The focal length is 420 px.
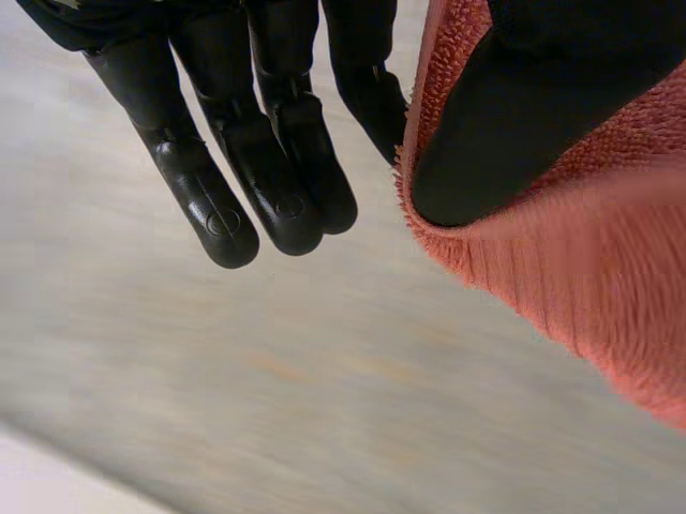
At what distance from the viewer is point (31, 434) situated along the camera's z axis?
2.009 ft

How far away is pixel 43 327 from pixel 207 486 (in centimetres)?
35.3

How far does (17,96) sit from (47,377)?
0.48 m

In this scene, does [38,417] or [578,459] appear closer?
[578,459]

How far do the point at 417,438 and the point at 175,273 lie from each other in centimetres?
39.0

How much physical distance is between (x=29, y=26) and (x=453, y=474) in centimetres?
97.4

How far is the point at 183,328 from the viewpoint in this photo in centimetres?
57.9

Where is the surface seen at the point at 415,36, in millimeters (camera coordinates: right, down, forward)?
(95, -299, 557)

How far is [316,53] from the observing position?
589 millimetres

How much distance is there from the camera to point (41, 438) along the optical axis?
1.993 ft

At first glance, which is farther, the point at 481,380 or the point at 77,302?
the point at 77,302

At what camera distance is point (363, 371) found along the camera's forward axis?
513 millimetres

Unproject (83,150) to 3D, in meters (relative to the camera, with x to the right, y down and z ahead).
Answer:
(-0.415, -0.176, 0.664)

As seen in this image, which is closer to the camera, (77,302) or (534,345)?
(534,345)

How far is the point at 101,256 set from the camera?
0.63 metres

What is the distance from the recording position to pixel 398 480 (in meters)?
0.49

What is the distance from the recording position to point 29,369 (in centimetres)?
63.0

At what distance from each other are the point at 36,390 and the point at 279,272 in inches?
16.46

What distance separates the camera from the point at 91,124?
66.7 cm

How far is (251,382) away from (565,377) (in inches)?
14.76

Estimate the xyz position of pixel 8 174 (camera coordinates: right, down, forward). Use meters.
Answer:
(-0.558, -0.144, 0.693)
